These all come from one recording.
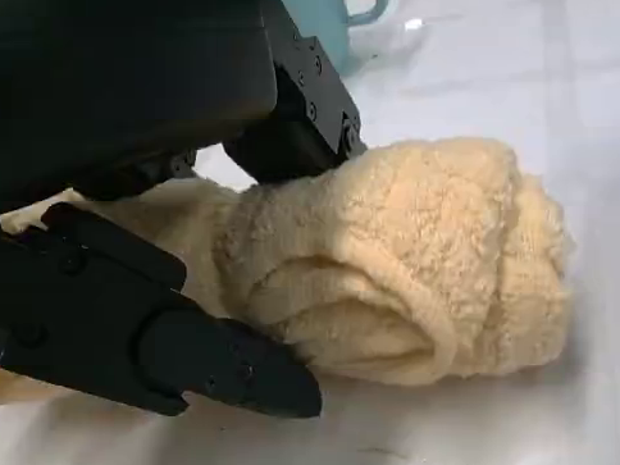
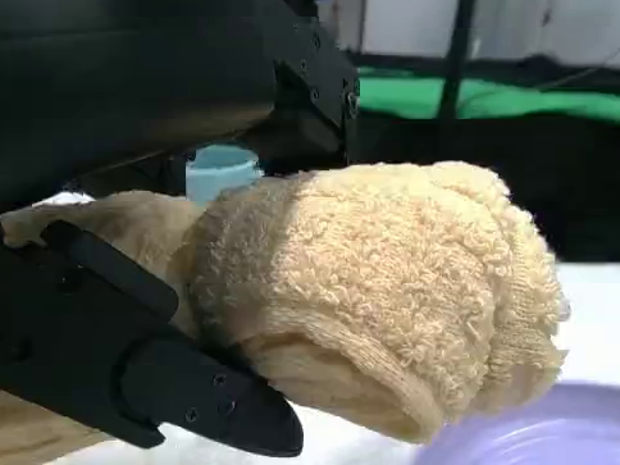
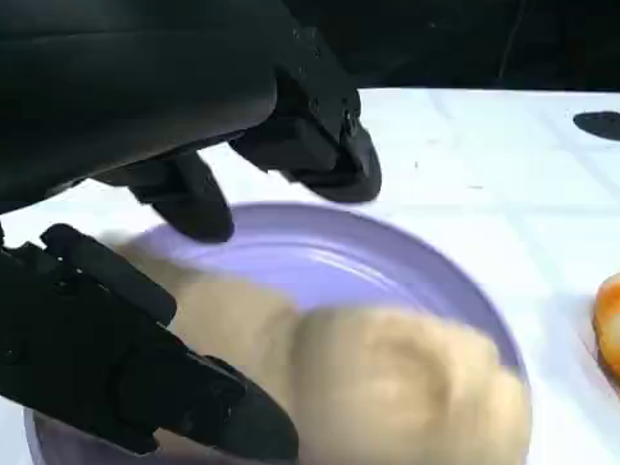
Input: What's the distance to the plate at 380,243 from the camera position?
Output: 27.7 centimeters
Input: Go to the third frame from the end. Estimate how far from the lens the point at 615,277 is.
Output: 15.5 centimeters
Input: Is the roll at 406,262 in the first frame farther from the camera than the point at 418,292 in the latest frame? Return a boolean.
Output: false
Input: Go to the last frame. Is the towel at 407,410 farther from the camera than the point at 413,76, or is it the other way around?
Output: the point at 413,76
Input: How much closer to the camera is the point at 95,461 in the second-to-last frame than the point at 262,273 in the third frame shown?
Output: 5.6 centimeters
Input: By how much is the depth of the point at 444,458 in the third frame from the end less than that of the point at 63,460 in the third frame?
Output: 3.9 centimeters
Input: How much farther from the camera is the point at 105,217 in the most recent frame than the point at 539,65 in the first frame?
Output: 7.4 centimeters
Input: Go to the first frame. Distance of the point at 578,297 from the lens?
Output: 15.4 centimeters
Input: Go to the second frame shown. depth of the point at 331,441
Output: 23.6 centimeters
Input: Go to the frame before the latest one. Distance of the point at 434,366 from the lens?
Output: 10.0 centimeters
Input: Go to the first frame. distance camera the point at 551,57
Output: 25.1 centimeters
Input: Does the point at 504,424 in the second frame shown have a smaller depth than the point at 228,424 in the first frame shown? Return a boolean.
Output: false
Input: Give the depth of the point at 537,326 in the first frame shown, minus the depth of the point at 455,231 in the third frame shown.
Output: -20.6 centimeters
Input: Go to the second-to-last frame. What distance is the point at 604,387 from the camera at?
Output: 24.4 centimeters
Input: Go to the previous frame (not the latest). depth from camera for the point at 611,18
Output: 164.0 centimeters
